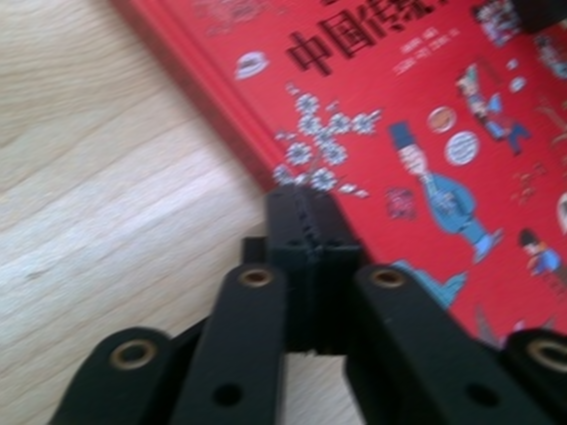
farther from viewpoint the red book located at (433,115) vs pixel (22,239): The red book located at (433,115)
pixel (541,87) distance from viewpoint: 158 millimeters
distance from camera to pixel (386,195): 105 millimeters
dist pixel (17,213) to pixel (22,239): 7 millimeters
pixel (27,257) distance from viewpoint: 86 millimeters
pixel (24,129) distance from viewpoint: 94 millimeters
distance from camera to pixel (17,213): 88 millimeters
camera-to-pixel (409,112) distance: 120 millimeters
